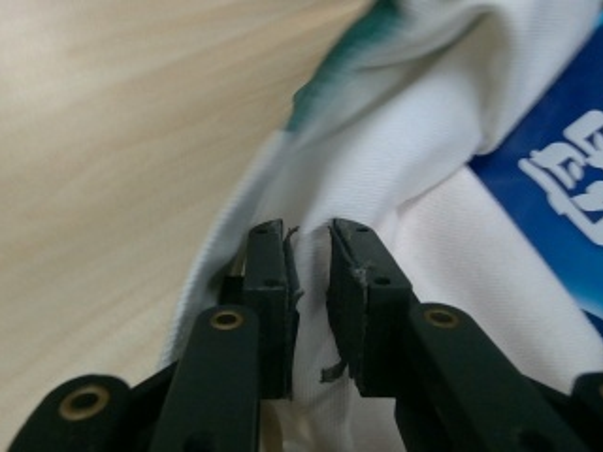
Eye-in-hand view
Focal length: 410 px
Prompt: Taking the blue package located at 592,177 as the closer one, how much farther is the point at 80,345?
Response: 2.3cm

